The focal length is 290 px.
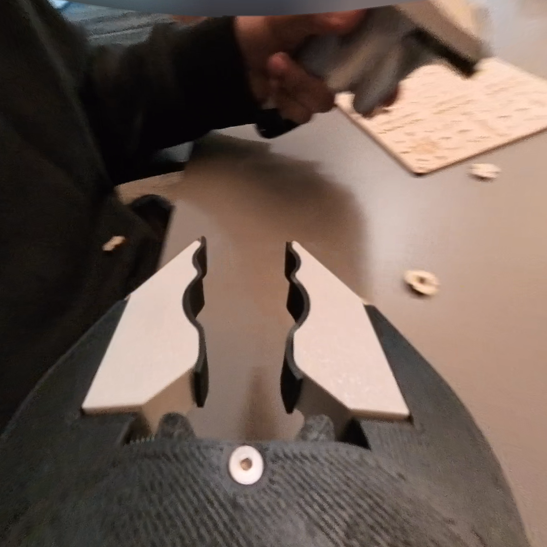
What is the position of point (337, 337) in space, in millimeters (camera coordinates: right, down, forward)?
(17, 18, 82)

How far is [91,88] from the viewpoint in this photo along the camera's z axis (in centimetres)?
24.7

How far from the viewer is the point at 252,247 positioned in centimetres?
23.3

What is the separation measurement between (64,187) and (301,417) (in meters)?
0.223

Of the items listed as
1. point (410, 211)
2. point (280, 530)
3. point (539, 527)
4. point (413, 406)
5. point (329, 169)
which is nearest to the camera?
point (280, 530)

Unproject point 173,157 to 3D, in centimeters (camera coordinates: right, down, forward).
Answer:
(-12.5, -14.4, 34.1)

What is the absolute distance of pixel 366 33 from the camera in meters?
0.154

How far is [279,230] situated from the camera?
24.0cm

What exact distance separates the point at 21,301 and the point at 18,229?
1.76 inches

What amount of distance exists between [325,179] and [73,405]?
253mm

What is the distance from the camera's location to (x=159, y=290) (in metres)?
0.094

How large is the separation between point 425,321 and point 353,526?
0.559 ft

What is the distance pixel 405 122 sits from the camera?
0.296 meters

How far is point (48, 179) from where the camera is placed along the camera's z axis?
182 millimetres

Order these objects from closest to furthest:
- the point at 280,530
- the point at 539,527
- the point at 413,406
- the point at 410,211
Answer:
the point at 280,530, the point at 413,406, the point at 539,527, the point at 410,211

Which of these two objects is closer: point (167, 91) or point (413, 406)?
point (413, 406)

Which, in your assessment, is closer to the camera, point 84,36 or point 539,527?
point 539,527

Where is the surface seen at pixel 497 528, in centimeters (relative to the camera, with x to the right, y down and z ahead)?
(3.6, 4.1, 5.1)

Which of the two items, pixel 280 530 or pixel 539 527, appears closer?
pixel 280 530

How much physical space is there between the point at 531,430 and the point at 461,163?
0.678 feet

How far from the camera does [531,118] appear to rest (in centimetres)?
28.3

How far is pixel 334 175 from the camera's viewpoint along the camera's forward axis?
0.269 metres

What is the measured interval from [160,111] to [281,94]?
0.398ft
